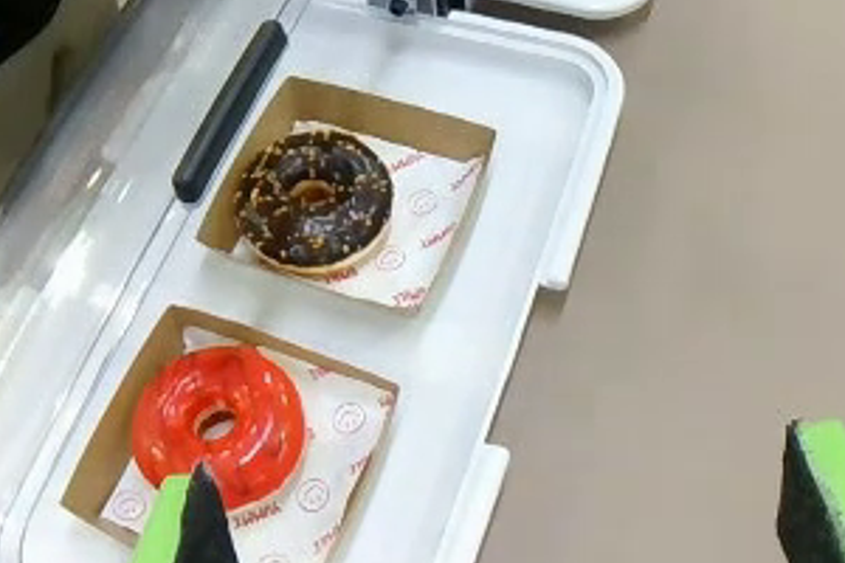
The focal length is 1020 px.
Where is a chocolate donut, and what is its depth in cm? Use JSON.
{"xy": [316, 192], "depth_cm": 59.5}
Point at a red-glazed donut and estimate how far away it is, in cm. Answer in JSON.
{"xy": [223, 384], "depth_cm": 52.3}
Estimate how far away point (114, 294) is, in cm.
39.1
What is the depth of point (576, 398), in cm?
54.4
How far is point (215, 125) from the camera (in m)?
0.41
